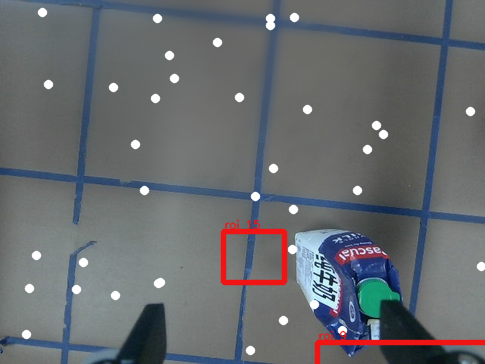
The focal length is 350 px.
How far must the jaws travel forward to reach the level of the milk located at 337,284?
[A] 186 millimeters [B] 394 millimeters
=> [A] 186 millimeters
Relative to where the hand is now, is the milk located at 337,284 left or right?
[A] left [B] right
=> [B] right
